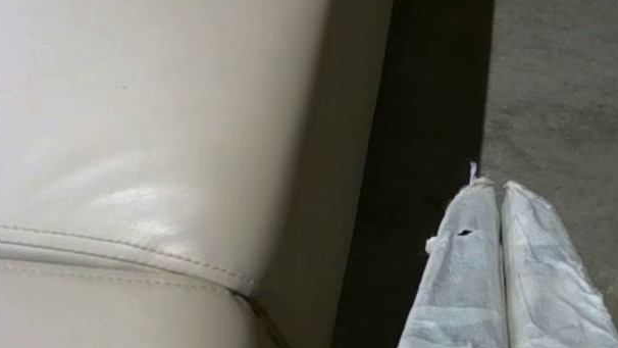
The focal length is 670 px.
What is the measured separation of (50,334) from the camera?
0.309 m

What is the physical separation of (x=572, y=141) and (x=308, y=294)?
52.0cm

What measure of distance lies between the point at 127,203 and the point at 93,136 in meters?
0.045

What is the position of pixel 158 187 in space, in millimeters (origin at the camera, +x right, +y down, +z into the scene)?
(-71, 8, 340)

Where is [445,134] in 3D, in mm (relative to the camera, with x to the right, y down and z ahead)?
(174, -50, 835)

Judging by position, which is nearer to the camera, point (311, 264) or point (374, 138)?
point (311, 264)

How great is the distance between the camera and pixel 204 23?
387 mm

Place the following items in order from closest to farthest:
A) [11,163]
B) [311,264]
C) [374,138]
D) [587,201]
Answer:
[11,163]
[311,264]
[587,201]
[374,138]

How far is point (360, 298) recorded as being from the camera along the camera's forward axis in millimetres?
741

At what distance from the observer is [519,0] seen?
3.055 ft

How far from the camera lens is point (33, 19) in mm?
403

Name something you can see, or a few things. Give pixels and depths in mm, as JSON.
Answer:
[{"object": "sofa", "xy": [36, 116], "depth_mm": 370}]

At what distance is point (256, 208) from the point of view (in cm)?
33.9

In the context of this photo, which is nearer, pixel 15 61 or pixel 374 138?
pixel 15 61

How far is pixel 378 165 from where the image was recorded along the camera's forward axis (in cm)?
82.3

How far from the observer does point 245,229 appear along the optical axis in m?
0.333

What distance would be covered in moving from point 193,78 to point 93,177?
7.2cm

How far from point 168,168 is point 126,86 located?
2.23 inches
